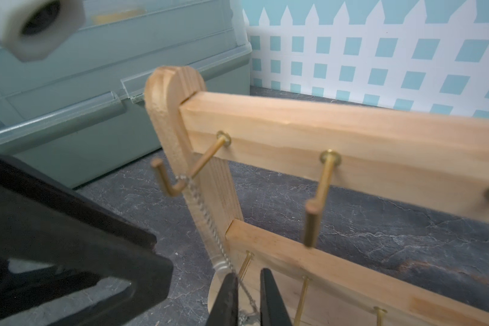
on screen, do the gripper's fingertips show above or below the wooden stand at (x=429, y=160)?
In the shot, the gripper's fingertips are below the wooden stand at (x=429, y=160).
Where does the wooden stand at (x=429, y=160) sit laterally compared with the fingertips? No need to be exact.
Estimate: 5 centimeters right.
